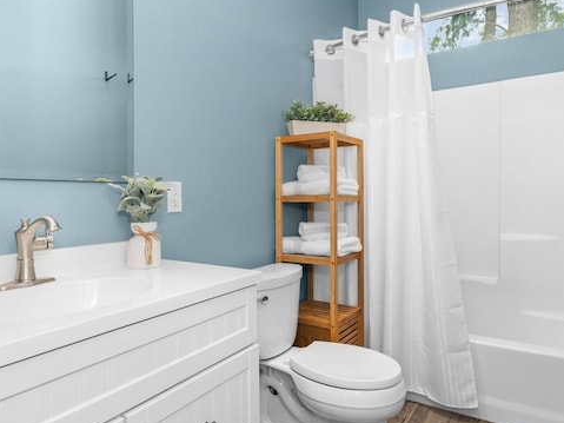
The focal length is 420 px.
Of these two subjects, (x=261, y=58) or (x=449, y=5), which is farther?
(x=449, y=5)

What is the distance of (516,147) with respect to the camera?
98.8 inches

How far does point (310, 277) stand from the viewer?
2296 mm

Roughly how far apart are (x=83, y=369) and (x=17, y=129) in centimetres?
73

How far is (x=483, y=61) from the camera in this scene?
8.57ft

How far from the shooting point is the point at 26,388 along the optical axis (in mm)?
621

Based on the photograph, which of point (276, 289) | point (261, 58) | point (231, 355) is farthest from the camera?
point (261, 58)

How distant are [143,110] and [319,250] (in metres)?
1.03

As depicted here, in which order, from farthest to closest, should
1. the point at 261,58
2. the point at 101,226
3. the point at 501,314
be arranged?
the point at 501,314 → the point at 261,58 → the point at 101,226

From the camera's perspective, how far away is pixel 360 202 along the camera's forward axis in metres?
2.23

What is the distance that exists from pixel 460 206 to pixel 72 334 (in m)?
2.45

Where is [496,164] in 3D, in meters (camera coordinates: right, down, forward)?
(1.28, -0.28, 2.55)

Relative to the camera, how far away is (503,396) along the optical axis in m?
1.95

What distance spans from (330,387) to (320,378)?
1.6 inches

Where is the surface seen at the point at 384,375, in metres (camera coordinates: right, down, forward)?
(0.36, 0.57, 1.47)

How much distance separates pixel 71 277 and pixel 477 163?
2351 millimetres

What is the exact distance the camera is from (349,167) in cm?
223

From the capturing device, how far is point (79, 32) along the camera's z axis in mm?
1249

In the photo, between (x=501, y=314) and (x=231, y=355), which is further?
(x=501, y=314)

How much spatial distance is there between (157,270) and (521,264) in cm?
218

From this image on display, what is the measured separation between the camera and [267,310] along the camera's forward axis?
1.65m

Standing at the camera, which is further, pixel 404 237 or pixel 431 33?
pixel 431 33

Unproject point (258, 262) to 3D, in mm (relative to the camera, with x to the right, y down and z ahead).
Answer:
(-115, 242, 1978)
